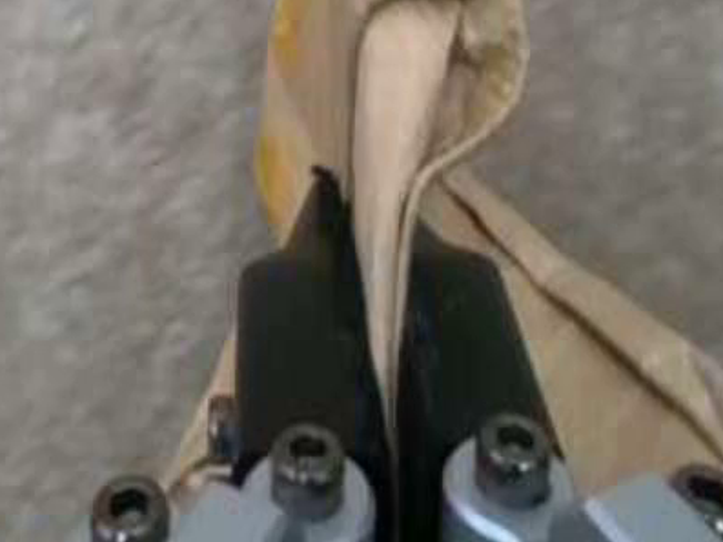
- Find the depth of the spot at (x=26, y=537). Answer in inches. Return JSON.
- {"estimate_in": 5.4}
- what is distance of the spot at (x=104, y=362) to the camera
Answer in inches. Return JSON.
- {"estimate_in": 5.6}
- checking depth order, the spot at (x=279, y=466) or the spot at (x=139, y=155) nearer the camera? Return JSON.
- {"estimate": "spot at (x=279, y=466)"}
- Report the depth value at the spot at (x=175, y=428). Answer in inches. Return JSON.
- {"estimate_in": 5.5}
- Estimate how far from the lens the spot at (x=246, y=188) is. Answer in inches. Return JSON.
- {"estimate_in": 6.0}
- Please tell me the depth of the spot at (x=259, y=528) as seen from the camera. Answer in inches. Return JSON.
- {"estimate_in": 3.1}
